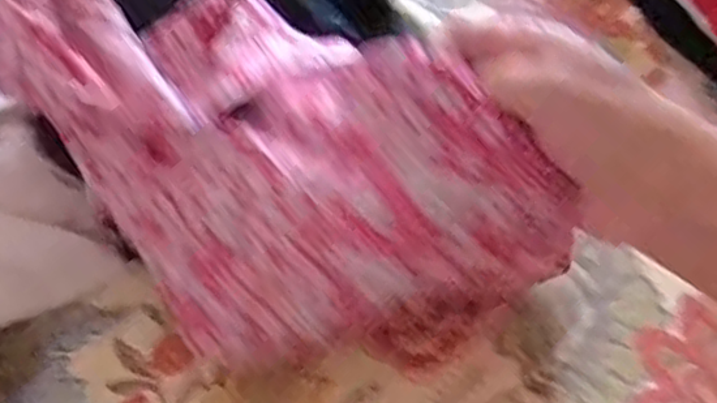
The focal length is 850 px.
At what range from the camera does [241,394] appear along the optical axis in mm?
466

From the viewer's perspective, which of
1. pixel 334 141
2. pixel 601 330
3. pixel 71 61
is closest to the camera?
pixel 334 141

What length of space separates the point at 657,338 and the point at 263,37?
0.949ft

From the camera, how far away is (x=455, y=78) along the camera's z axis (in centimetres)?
35.8

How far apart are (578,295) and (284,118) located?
0.22 meters

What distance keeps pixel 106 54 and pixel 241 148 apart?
0.12m

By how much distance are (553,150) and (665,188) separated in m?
0.05

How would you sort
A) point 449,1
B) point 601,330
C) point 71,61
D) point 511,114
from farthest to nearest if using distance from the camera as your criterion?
point 449,1, point 601,330, point 71,61, point 511,114

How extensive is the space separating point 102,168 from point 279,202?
11.6cm

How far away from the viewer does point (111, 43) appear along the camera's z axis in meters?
0.46

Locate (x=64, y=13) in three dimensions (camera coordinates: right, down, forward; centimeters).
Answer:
(-15.7, -10.1, 45.4)

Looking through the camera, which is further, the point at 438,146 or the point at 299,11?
the point at 299,11

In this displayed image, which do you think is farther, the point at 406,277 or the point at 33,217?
the point at 33,217

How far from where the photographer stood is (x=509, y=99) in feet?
1.16

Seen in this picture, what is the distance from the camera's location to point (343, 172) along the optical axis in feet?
1.23

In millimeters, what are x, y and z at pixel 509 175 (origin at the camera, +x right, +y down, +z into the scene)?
(63, -11, 356)

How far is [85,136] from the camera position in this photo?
1.420ft

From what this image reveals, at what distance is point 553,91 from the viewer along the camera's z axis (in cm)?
34.2

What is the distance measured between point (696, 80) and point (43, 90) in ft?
1.47

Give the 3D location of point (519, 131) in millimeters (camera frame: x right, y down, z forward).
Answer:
(67, -29, 353)

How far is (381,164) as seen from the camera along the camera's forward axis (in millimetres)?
369

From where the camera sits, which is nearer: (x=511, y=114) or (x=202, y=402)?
(x=511, y=114)

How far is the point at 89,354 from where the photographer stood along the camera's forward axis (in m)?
0.47
